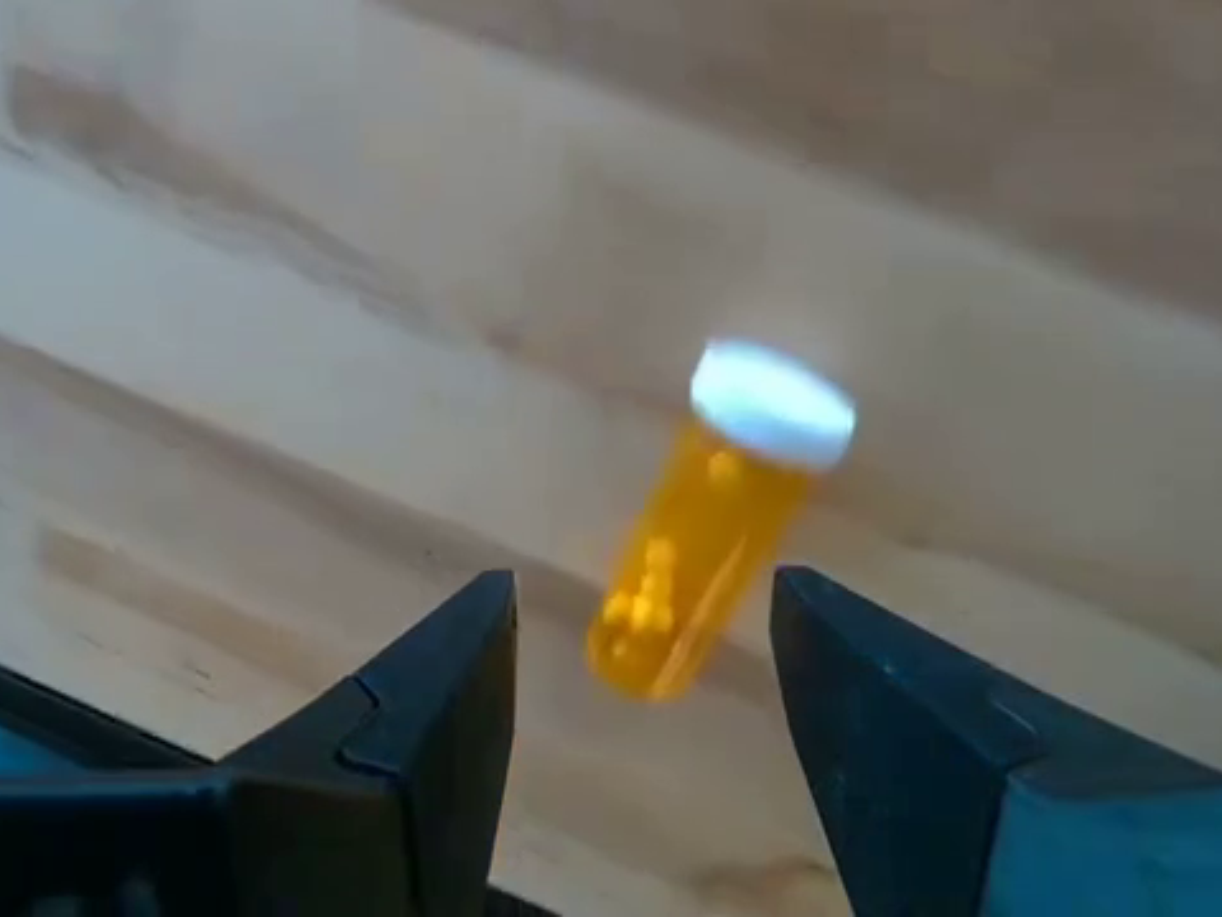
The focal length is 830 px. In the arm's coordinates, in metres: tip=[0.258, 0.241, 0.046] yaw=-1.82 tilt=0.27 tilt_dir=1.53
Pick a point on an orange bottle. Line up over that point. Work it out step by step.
Orange bottle: at (770, 429)
Going straight down, the gripper lands at: (703, 459)
Offset right in the picture ≈ 0.012 m
Offset up in the picture ≈ 0.007 m
Picture right, in the arm's axes = (cos(yaw), sin(yaw)) = (cos(-1.82), sin(-1.82)) = (-0.247, -0.969)
Picture up, in the arm's axes = (-sin(yaw), cos(yaw)) = (0.969, -0.247)
Move = offset right * picture right + offset up * picture up = 0.012 * (-0.247, -0.969) + 0.007 * (0.969, -0.247) = (0.004, -0.013) m
Goal = tip + move = (0.258, 0.241) + (0.004, -0.013) = (0.262, 0.228) m
Length of the move = sqrt(0.004^2 + (-0.013)^2) = 0.014 m
Lined up to begin with (within 0.02 m)? 0.014 < 0.02, so yes
